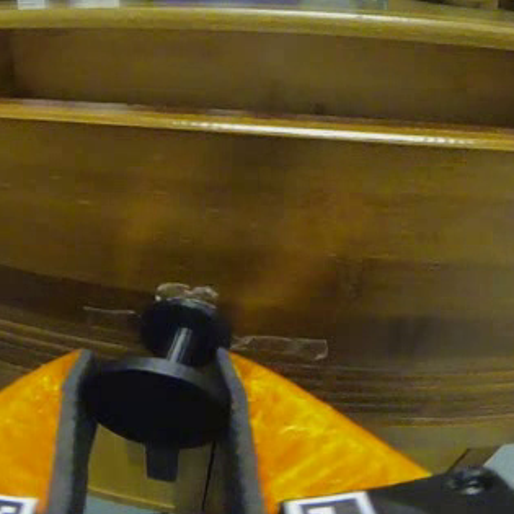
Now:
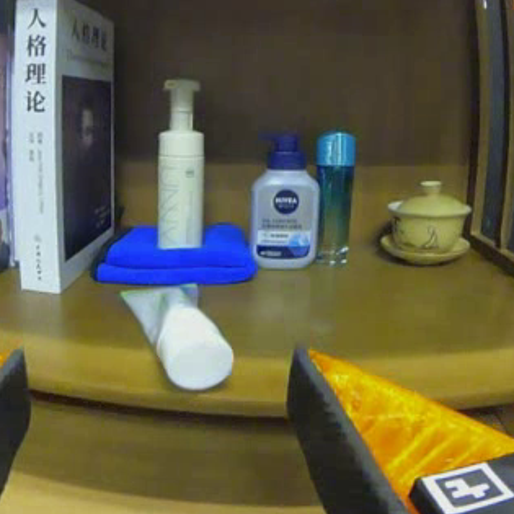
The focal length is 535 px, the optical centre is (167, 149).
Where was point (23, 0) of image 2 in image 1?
out of view
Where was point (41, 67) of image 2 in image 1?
out of view
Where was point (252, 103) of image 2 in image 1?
out of view
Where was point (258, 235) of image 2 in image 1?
out of view
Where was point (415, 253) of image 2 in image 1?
out of view
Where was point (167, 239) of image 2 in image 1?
out of view
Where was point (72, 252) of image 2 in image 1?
out of view
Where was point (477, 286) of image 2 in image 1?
out of view
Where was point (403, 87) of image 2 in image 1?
out of view
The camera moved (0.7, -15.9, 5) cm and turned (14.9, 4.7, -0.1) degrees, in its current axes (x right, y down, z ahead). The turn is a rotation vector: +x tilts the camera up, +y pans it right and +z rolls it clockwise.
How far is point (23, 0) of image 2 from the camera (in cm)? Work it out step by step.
Same point in image 1: out of view, so can't triangulate
Estimated depth ≈ 39.5 cm
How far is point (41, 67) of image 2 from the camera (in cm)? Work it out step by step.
Same point in image 1: out of view, so can't triangulate
Estimated depth ≈ 39.5 cm
